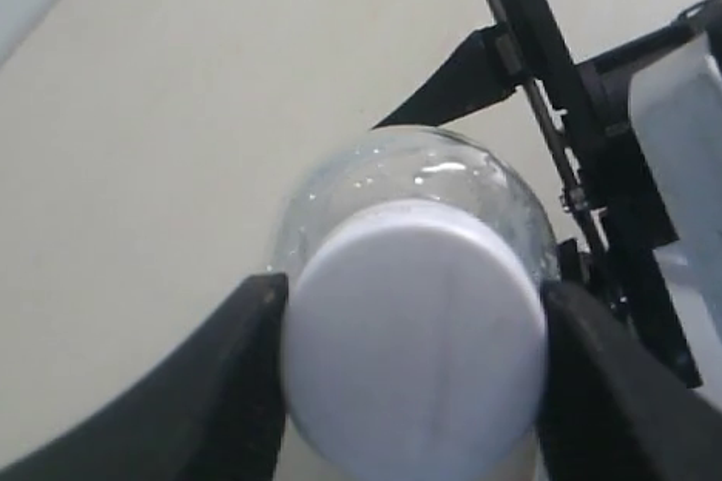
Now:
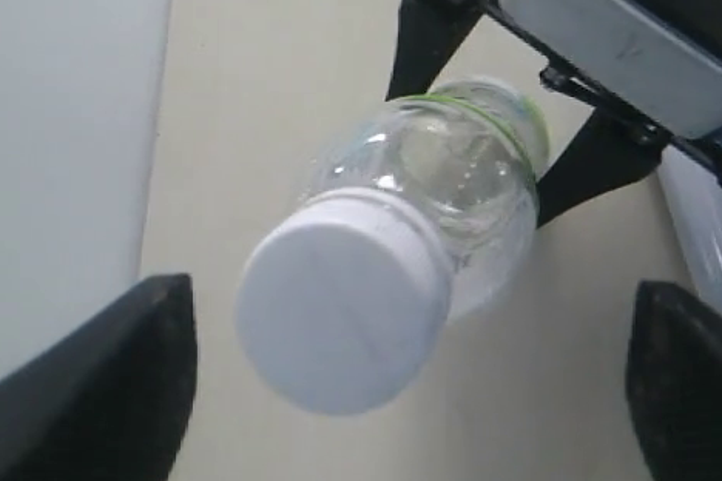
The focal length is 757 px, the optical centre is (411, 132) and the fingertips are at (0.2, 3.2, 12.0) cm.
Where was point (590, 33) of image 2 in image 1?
[714, 192]
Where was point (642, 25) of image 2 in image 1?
out of view
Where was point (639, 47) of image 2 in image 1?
out of view
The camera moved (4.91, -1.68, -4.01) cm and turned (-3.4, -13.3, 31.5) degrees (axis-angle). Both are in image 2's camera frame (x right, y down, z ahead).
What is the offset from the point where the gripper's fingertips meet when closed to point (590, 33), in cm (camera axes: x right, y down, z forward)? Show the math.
Match in image 1: (714, 192)
Lens distortion: small
With the camera's turn undone = (714, 192) rotated by (3.4, 13.3, -31.5) degrees = (907, -88)
Shift in x = 907 - 590 = 317 px
Pixels from centre = 907 - 411 = 496 px
Depth = (focal length · move right - pixels from centre · move ahead) / shift = (757 · 4.91 - 496 · (-4.01)) / 317 = (3716.87 - (-1988.96)) / 317 = 5705.83 / 317 = 18.0 cm
Right of the camera = (x - centre x) · depth / focal length = (590 - 411) · 18.0 / 757 = 4.3 cm
Down from the camera = (y - centre y) · depth / focal length = (33 - 132) · 18.0 / 757 = -2.4 cm
From the fingertips = (right, down, depth) - fingertips = (4.3, -2.4, 18.0) - (0.2, 3.2, 12.0) = (4.1, -5.6, 6.0) cm
Between the fingers? no
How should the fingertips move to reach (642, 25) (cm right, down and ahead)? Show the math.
Match in image 1: out of view, so can't triangulate
Estimated depth ≈ 17.7 cm
Right of the camera = (x - centre x) · depth / focal length = (642 - 411) · 17.7 / 757 = 5.4 cm
Down from the camera = (y - centre y) · depth / focal length = (25 - 132) · 17.7 / 757 = -2.5 cm
From the fingertips = (right, down, depth) - fingertips = (5.4, -2.5, 17.7) - (0.2, 3.2, 12.0) = (5.2, -5.7, 5.7) cm
Between the fingers? no
